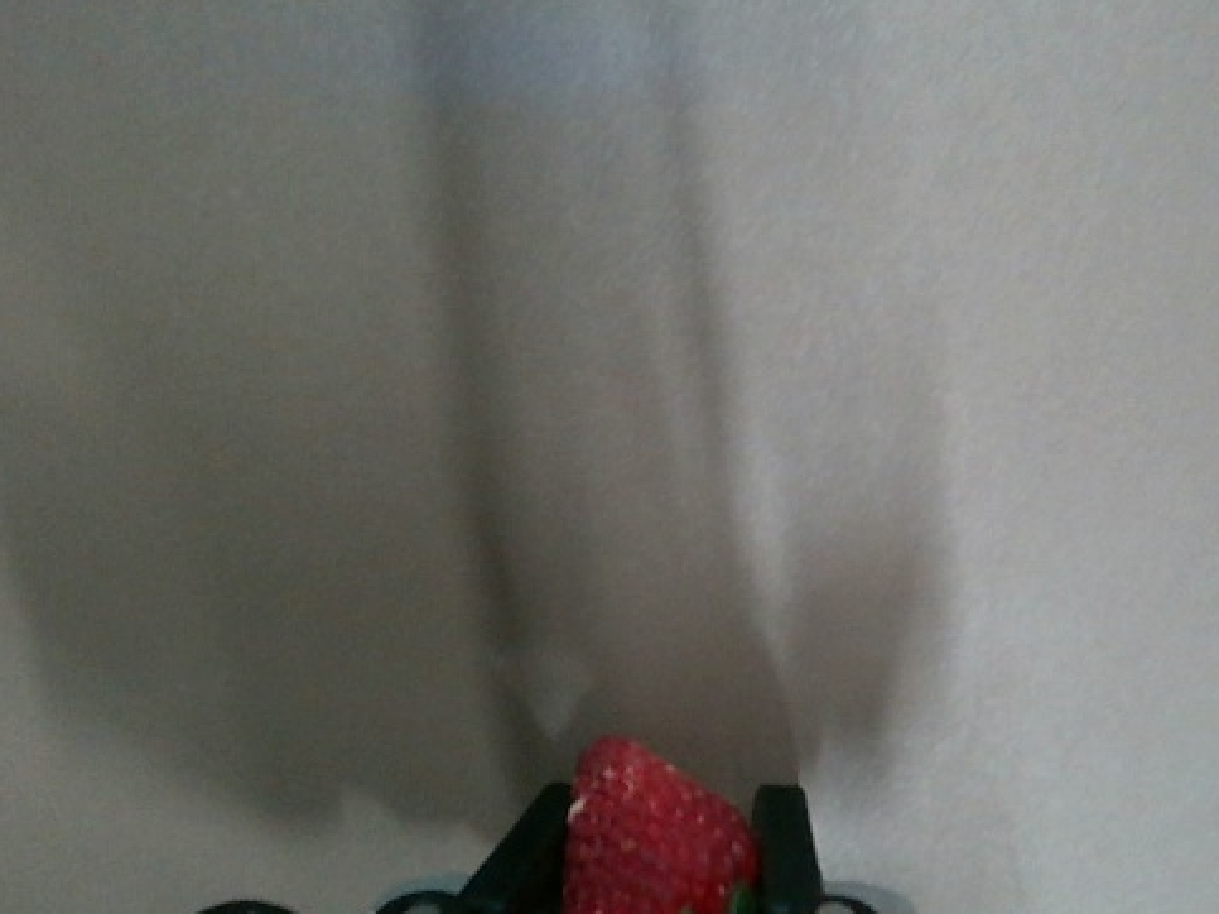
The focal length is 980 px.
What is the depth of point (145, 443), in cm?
13.6
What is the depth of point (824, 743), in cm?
15.2
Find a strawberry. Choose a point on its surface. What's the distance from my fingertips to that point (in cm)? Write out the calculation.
Where the fingertips would meet: at (668, 878), depth ≈ 16.4 cm
Strawberry: at (662, 862), depth ≈ 12.9 cm
Forward = object depth - fingertip depth = 12.9 - 16.4 = -3.5 cm
Right of the fingertips ≈ 0.1 cm
Down from the fingertips ≈ -1.5 cm
Distance = √(forward² + right² + down²) = √((-3.5)² + 0.1² + (-1.5)²) = 3.8 cm
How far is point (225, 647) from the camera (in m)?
0.143
